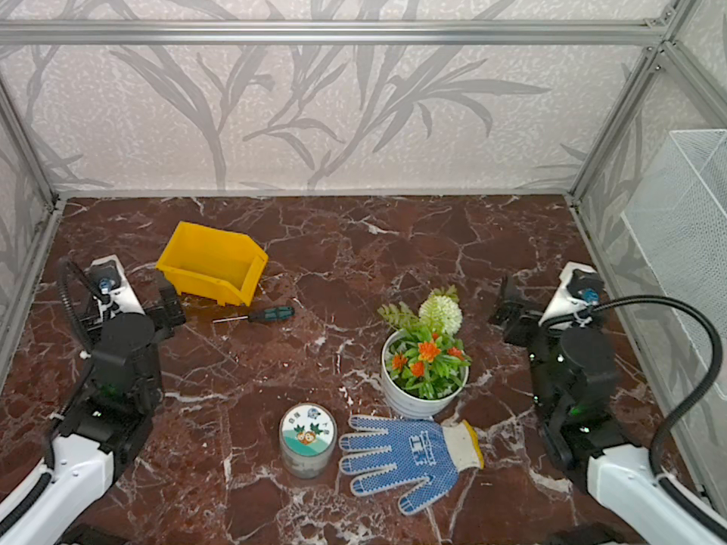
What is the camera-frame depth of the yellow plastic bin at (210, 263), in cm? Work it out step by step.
True size: about 14.1 cm
Opposite edges: (201, 298), (219, 228)
Apparent size = sqrt((219 - 201)^2 + (298 - 228)^2) = 72 px
Focal length: about 560 px
Depth = focal length * true size / apparent size = 560 * 14.1 / 72 = 109.7 cm
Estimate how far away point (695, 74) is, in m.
0.905
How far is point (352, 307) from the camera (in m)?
1.052
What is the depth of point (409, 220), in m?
1.203
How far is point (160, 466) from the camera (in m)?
0.865
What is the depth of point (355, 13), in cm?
96.2
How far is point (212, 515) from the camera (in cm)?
82.0
